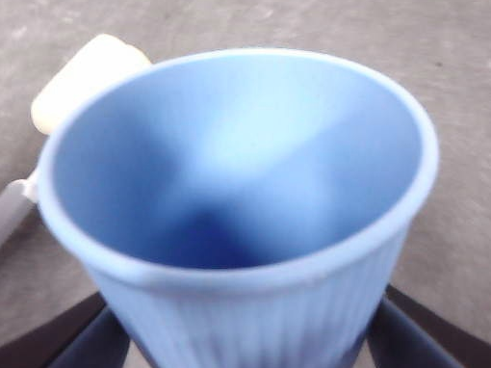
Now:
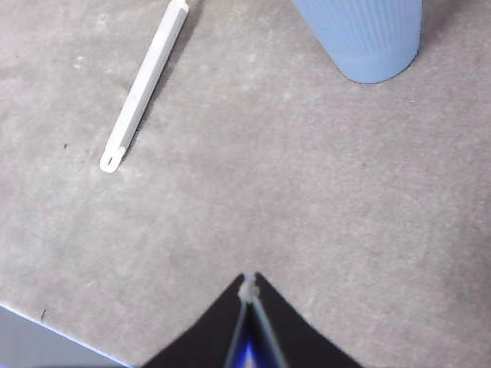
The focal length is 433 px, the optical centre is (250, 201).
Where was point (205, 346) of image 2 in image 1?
on the gripper
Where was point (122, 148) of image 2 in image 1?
out of view
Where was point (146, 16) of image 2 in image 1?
out of view
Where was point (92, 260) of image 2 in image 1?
out of view
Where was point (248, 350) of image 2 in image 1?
on the gripper
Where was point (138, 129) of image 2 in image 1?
out of view
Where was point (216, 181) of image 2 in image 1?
out of view
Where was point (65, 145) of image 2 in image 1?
out of view
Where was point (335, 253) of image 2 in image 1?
out of view
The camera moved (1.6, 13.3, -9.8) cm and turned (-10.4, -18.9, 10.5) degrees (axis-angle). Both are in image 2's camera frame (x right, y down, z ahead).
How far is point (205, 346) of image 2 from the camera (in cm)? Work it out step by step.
Same point in image 1: it moves with the camera, so can't triangulate
Depth by eye: about 8.7 cm
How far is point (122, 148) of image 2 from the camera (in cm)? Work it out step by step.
Same point in image 1: out of view, so can't triangulate
Depth by eye: about 37.4 cm
